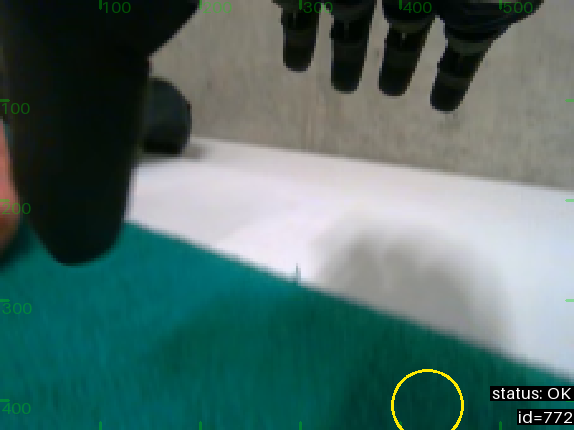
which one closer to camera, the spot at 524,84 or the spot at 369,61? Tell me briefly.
The spot at 524,84 is nearer.
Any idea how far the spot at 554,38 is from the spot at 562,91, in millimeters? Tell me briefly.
I get 57 mm.
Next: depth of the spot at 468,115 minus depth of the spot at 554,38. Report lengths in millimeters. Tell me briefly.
65 mm more distance.
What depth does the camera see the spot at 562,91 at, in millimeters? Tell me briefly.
390 mm.
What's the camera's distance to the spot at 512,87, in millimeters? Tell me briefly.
I'd say 412 mm.
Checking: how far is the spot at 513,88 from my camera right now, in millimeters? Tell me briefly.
Its depth is about 412 mm.
